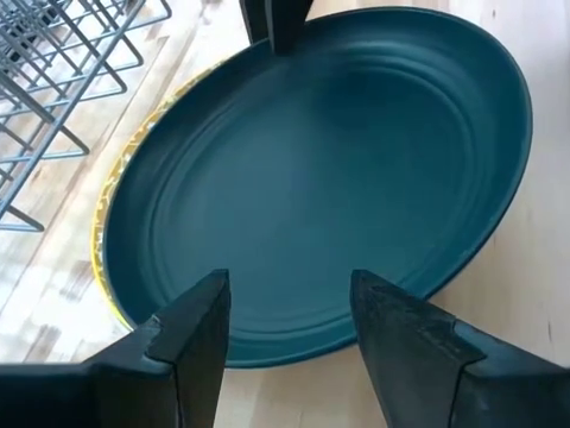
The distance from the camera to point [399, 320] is 7.9 centimeters.
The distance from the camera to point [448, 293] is 17.9 centimeters.
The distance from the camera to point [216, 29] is 39.7 centimeters.
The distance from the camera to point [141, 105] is 37.2 centimeters.
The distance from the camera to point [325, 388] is 17.4 centimeters.
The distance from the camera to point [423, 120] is 19.0 centimeters.
